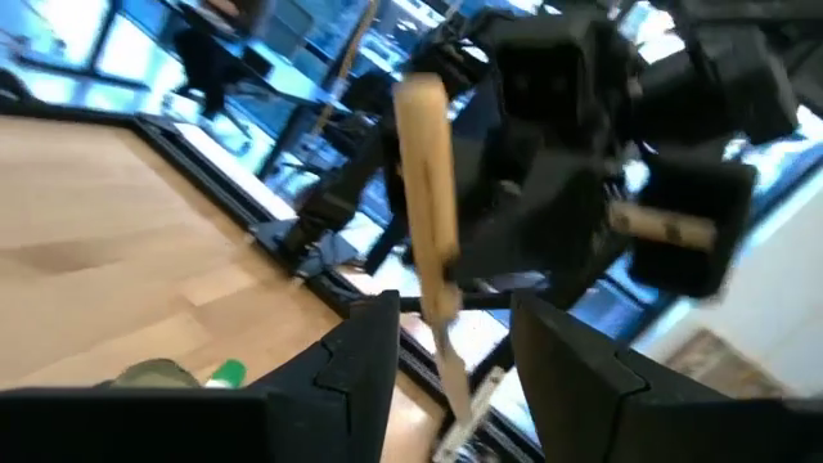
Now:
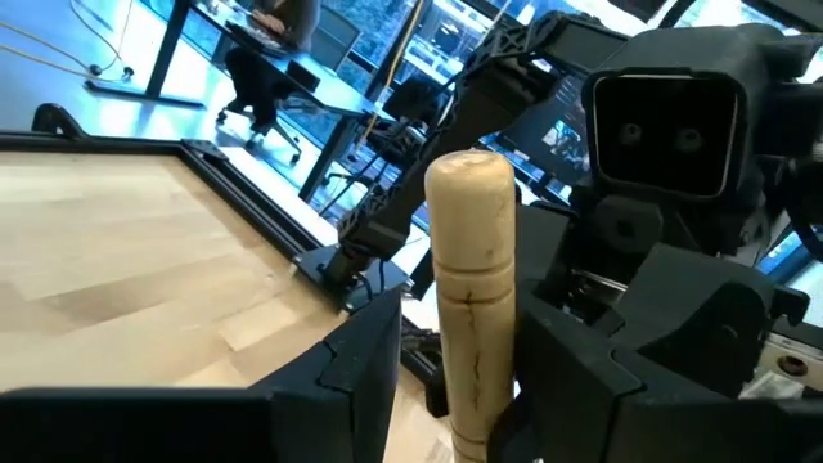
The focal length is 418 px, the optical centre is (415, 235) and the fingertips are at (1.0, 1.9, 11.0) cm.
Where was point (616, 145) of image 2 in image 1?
[514, 91]
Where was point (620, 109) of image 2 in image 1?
[514, 67]
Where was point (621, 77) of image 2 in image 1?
[513, 47]
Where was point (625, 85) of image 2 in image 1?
[516, 52]
